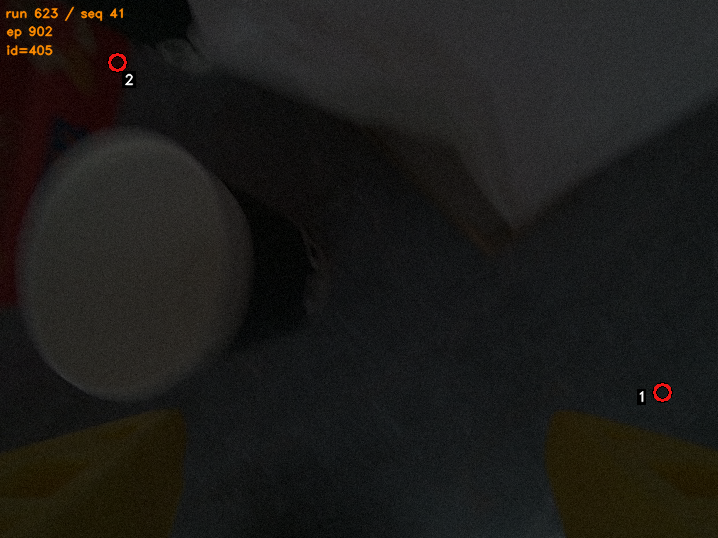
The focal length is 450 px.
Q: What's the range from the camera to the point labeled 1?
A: 0.19 metres
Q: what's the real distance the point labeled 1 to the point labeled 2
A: 0.36 metres
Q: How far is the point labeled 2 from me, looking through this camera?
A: 0.30 metres
